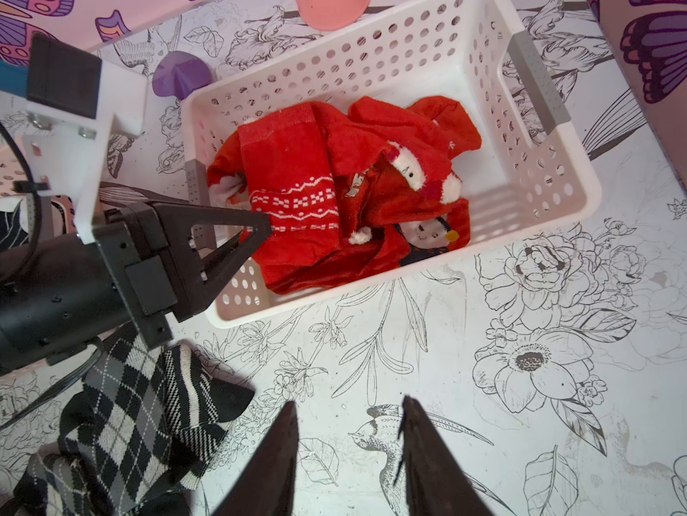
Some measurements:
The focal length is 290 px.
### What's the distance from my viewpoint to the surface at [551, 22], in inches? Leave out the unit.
12

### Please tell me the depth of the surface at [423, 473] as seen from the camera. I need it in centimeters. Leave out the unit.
7

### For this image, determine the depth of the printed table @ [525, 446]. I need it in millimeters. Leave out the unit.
245

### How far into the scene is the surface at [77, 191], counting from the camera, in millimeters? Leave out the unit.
150

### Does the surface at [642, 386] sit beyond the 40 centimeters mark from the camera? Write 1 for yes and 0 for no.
0

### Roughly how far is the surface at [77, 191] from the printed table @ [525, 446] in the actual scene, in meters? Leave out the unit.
0.35

